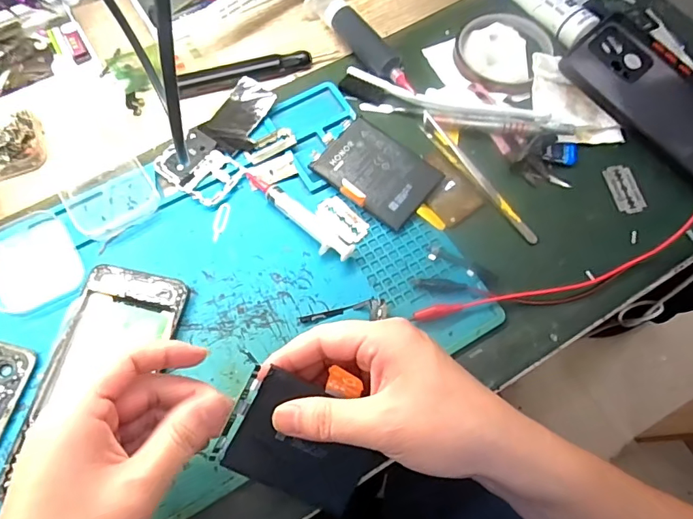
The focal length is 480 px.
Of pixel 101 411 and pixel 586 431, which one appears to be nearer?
pixel 101 411

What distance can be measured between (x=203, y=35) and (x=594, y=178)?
1.193 feet

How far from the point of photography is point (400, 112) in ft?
1.352

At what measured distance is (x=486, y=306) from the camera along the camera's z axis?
0.341m

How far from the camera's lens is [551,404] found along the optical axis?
1.077m

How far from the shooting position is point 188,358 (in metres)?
0.263

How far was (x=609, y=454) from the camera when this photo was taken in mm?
1080

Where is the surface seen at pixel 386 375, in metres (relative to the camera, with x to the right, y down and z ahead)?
(0.021, 0.061, 0.247)

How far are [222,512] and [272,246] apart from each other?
0.183 m

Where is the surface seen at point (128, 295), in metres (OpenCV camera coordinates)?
(-0.154, 0.026, 0.330)

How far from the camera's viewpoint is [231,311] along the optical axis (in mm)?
337

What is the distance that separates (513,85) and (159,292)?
33.8 cm

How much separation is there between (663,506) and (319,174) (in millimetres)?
302

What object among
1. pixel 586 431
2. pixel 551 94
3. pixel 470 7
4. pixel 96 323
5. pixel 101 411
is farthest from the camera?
pixel 586 431

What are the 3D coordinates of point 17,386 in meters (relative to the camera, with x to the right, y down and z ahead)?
(-0.221, 0.086, 0.309)

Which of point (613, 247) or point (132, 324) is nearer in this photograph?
point (132, 324)

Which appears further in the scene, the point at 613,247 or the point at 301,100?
the point at 301,100

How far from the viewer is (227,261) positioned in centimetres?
35.3

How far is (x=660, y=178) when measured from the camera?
38.4 centimetres

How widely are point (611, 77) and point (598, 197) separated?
0.354ft

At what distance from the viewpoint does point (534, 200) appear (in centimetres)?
37.9

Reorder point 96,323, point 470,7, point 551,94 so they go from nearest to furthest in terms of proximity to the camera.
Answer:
point 96,323
point 551,94
point 470,7
